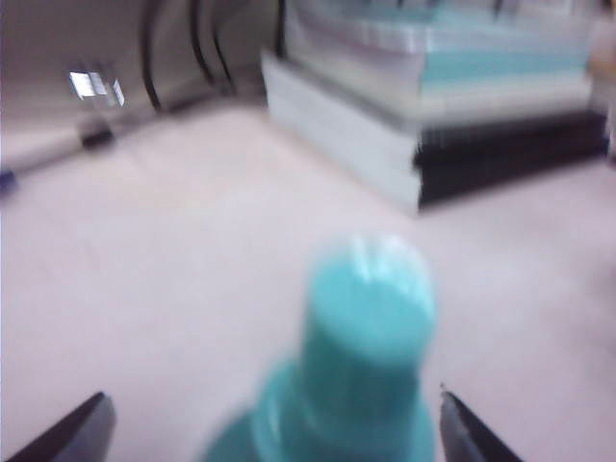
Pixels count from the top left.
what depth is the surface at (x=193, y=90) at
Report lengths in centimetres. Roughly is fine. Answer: 44 cm from the camera.
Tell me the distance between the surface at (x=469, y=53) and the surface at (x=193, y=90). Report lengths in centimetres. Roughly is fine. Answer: My estimate is 26 cm.
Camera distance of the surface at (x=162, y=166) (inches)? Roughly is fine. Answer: 12 in, roughly.
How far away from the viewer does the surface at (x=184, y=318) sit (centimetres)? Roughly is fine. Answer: Around 19 cm.
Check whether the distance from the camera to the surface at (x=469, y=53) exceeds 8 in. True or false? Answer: true
